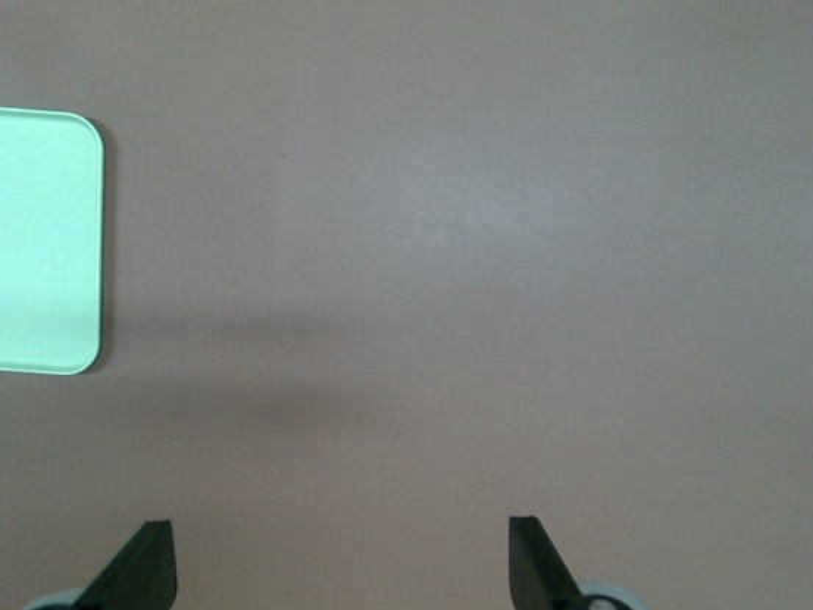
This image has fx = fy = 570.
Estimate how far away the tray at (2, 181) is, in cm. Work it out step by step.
True span ≈ 26.5 cm
Edge pixels: (4, 109), (4, 369)
Span in the image = 369 − 109 = 260 px
Distance from the camera = focal length × true span ÷ span in the image = 570 × 26.5 ÷ 260 = 58.1 cm
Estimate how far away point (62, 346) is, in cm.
59.1
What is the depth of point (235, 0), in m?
0.56
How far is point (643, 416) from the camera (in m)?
0.61
